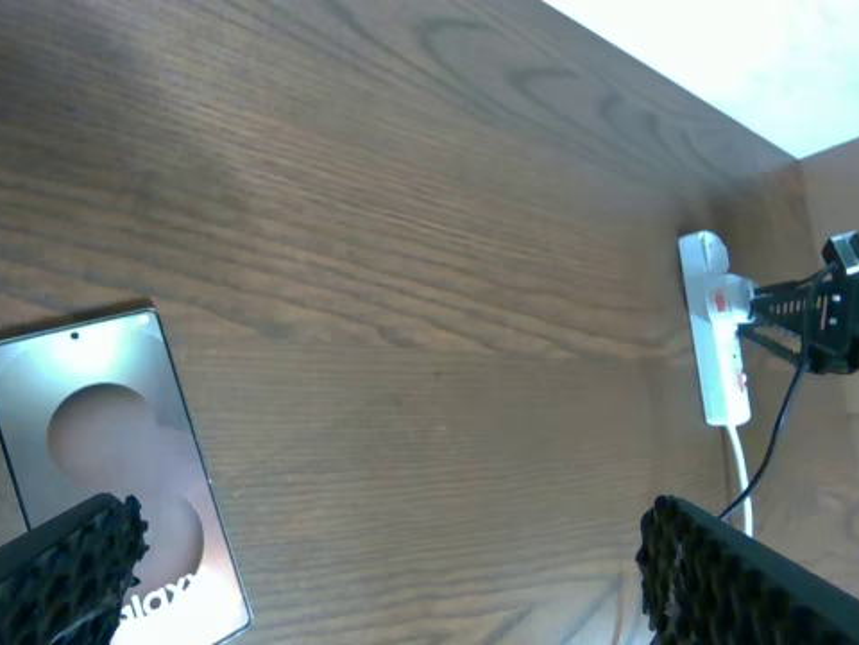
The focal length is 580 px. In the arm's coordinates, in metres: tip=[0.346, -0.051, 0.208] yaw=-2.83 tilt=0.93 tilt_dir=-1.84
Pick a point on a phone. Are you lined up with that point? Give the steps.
Phone: pixel (79, 378)
Going straight down, the gripper lands at: (104, 499)
Gap right in the image ~ -0.019 m
Gap up in the image ~ 0.051 m
Image right, in the arm's axes = (cos(yaw), sin(yaw)) = (cos(-2.83), sin(-2.83)) = (-0.952, -0.307)
Image up, in the arm's axes = (-sin(yaw), cos(yaw)) = (0.307, -0.952)
Move = gap right * image right + gap up * image up = -0.019 * (-0.952, -0.307) + 0.051 * (0.307, -0.952) = (0.034, -0.043) m
New position = tip + move = (0.346, -0.051) + (0.034, -0.043) = (0.380, -0.094) m
Distance to move = sqrt(0.034**2 + (-0.043)**2) = 0.055 m
Lined up (within 0.02 m)? 0.055 >= 0.02, so no
